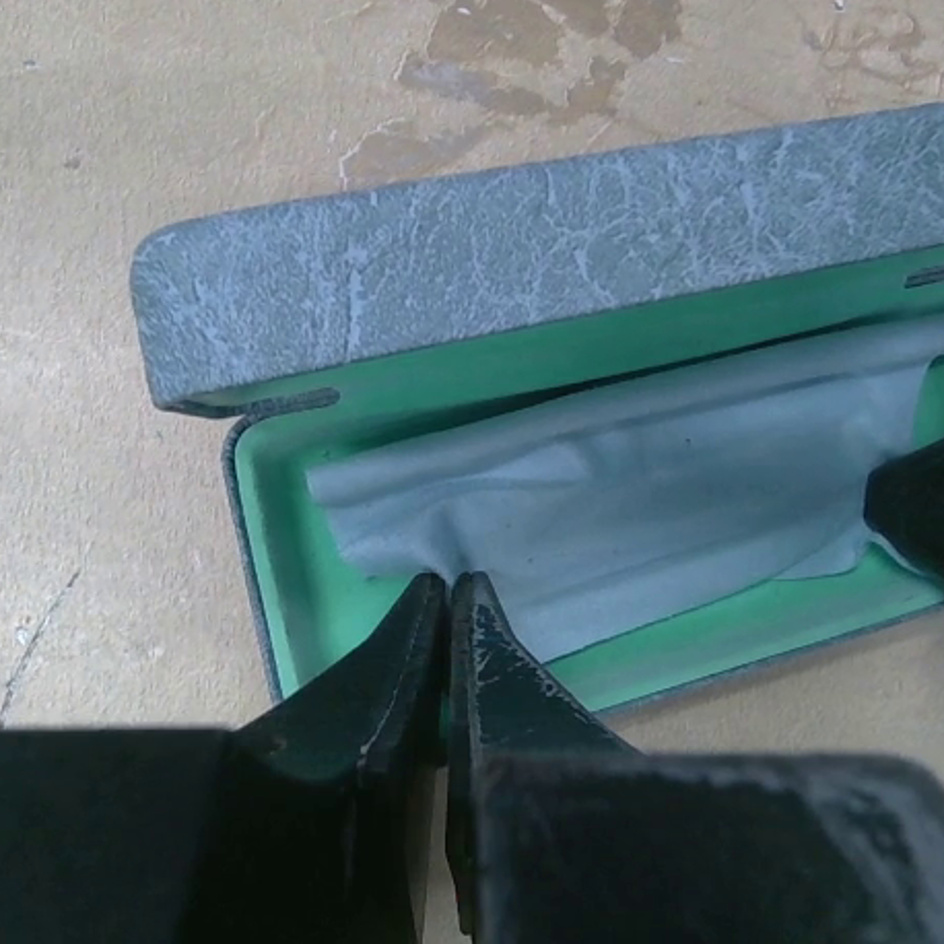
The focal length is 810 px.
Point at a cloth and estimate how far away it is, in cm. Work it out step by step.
Pixel: (619, 506)
Endpoints: (637, 380), (700, 604)
Size in pixels = √((700 - 637)² + (604 - 380)²) = 233 px
Actual size ≈ 4.6 cm
Distance = focal length · actual size / size in pixels = 810 · 4.6 / 233 = 16.0 cm
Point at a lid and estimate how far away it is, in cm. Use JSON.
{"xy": [252, 299], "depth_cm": 7.4}
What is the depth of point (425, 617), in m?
0.12
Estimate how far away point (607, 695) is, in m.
0.15
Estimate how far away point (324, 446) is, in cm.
14.6
